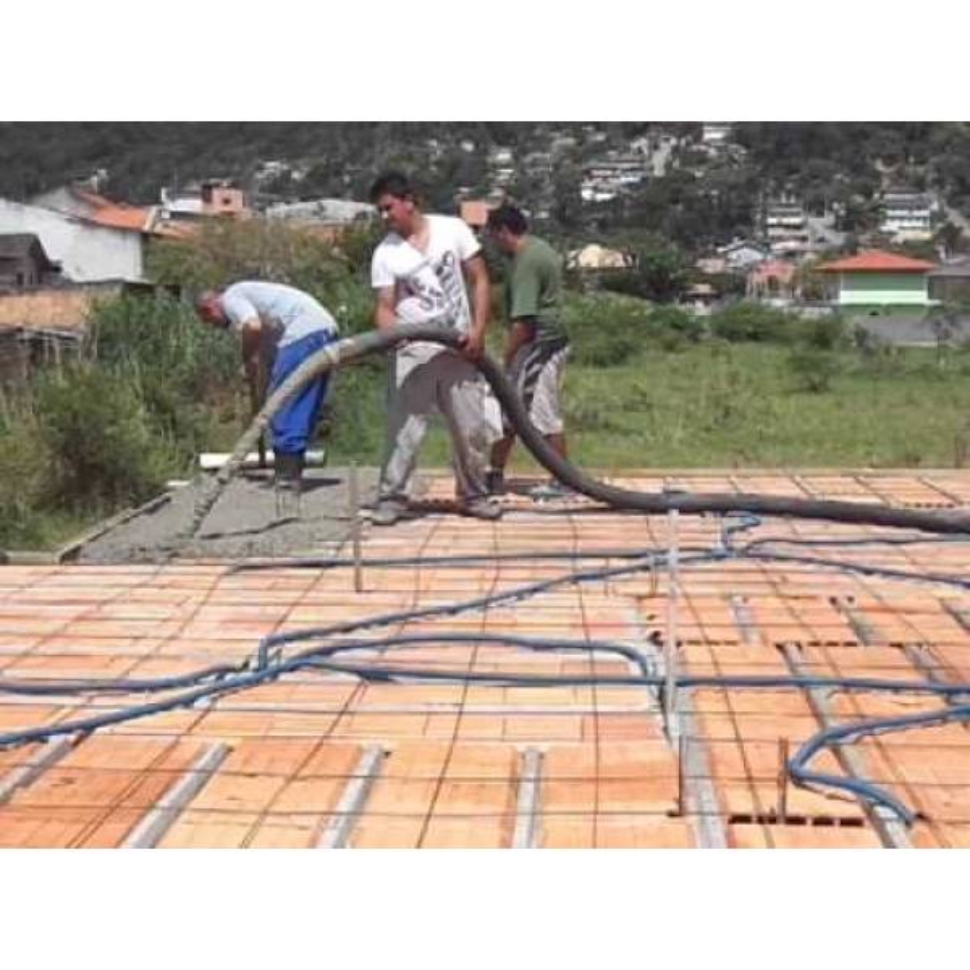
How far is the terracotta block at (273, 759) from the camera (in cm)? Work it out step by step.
Edge pixels: (229, 756), (312, 756)
Actual size ≈ 14.4 cm
Size in the image = 312 - 229 = 83 px
Focal length ≈ 1520 px
Distance = focal length × actual size / size in the image = 1520 × 14.4 / 83 = 263.7 cm
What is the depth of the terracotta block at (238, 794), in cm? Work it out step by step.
Edge pixels: (192, 805), (284, 779)
Actual size ≈ 15.4 cm
Size in the image = √((284 - 192)² + (805 - 779)²) = 96 px
Distance = focal length × actual size / size in the image = 1520 × 15.4 / 96 = 243.8 cm
